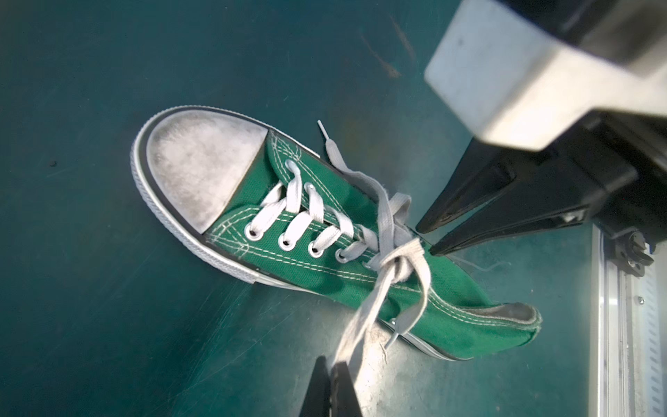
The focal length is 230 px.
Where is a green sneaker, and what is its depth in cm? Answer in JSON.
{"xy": [267, 212], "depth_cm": 12.4}
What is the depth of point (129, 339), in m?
0.13
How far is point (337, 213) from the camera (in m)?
0.14
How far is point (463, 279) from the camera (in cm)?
17.4
